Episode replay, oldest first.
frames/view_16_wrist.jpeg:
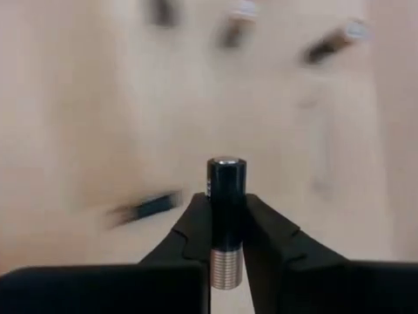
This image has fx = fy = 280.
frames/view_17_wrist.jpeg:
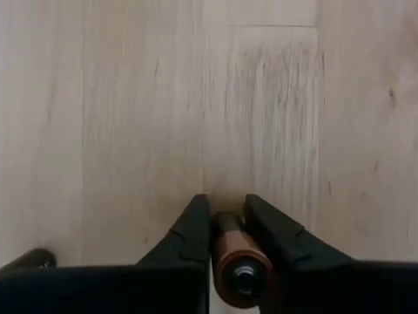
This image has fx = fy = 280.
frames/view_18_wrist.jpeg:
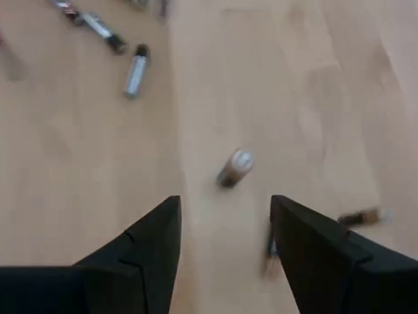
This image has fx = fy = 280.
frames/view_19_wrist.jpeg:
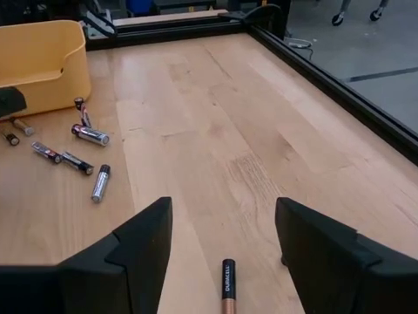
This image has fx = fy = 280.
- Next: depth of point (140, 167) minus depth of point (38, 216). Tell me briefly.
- I'd say 5.3 centimetres.
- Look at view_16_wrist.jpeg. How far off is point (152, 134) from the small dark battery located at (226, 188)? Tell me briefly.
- Roughly 8.3 centimetres in a straight line.
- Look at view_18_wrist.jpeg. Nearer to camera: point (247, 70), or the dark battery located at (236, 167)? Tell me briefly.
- That's the dark battery located at (236, 167).
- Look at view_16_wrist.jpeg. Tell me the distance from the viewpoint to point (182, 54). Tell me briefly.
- 16.5 centimetres from the camera.
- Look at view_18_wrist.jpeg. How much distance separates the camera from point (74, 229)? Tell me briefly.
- Point (74, 229) sits about 17.8 centimetres away.
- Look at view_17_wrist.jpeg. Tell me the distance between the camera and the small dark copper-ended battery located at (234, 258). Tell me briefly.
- Approximately 6.8 centimetres.
